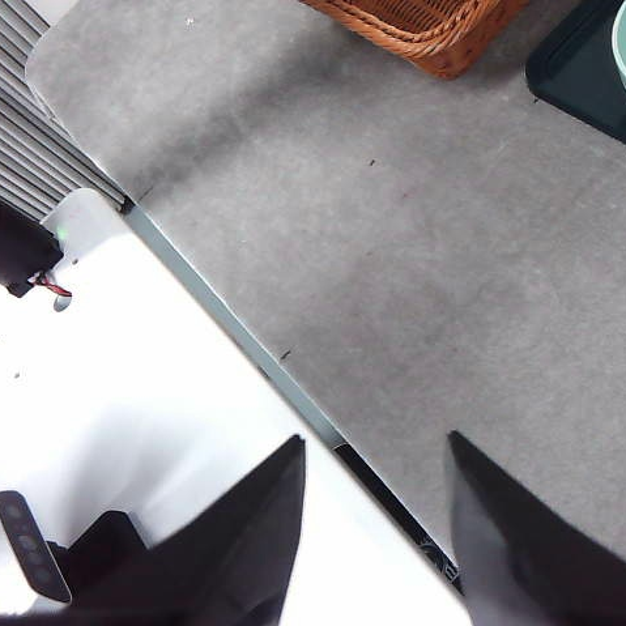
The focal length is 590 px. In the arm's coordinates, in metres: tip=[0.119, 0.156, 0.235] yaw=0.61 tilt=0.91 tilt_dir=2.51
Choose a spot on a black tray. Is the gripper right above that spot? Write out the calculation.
Black tray: at (573, 71)
Where the gripper would land: (533, 551)
Gap right in the picture ≈ 0.064 m
Gap up in the picture ≈ 0.302 m
Picture right, in the arm's axes = (cos(yaw), sin(yaw)) = (cos(0.61), sin(0.61)) = (0.820, 0.573)
Picture up, in the arm's axes = (-sin(yaw), cos(yaw)) = (-0.573, 0.820)
Move = gap right × picture right + gap up × picture up = 0.064 × (0.820, 0.573) + 0.302 × (-0.573, 0.820) = (-0.121, 0.284) m
New position = tip + move = (0.119, 0.156) + (-0.121, 0.284) = (-0.002, 0.440) m
Distance to move = √((-0.121)² + 0.284²) = 0.309 m
Lined up (within 0.02 m)? 0.309 ≥ 0.02, so no
